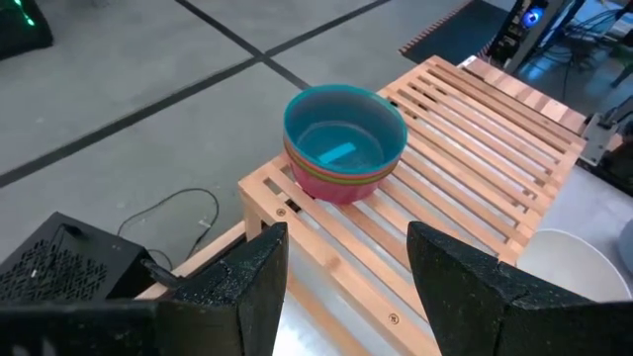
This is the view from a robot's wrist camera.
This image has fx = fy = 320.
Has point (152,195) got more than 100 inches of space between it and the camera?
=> Nope.
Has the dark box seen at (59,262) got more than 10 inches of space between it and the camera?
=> Yep.
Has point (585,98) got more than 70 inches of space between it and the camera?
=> Yep.
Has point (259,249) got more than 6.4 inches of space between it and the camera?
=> Nope.
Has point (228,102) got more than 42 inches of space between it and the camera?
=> Yep.
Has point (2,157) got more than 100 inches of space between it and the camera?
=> Nope.
